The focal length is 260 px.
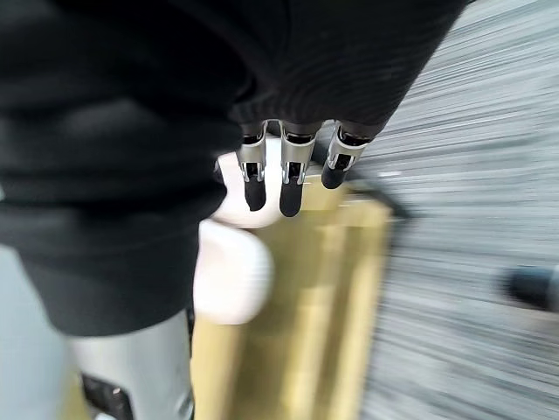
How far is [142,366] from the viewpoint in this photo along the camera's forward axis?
0.172 feet

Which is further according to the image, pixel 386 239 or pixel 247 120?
pixel 386 239

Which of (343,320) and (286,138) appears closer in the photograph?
(286,138)

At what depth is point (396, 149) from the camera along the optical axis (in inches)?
23.82

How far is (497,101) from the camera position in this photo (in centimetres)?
49.2

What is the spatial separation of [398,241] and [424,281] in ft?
0.308

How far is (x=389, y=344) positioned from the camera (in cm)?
54.7

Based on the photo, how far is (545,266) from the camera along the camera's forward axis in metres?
0.414

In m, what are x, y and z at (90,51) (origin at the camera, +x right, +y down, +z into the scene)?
(-0.022, -0.021, 0.032)

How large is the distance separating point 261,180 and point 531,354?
54.5cm

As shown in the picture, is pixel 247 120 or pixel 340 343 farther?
pixel 340 343

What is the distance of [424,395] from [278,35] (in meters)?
0.641

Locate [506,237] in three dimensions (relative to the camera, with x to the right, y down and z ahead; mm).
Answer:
(404, 29, 454)

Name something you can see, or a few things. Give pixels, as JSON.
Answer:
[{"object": "pale slipper", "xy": [235, 268]}]

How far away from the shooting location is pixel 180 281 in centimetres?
5.7

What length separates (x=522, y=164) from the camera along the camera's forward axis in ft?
1.489

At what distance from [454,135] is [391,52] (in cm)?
60.3

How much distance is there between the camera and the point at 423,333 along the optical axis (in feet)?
1.677
